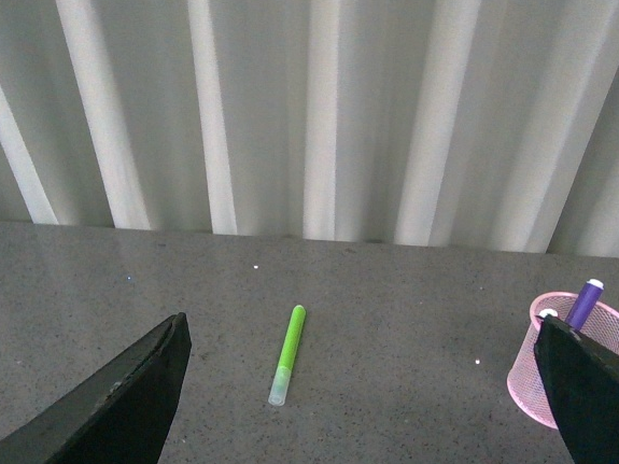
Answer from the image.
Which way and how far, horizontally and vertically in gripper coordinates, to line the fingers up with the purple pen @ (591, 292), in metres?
right: 0.194 m / down: 0.122 m
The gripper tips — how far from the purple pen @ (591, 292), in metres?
0.290 m
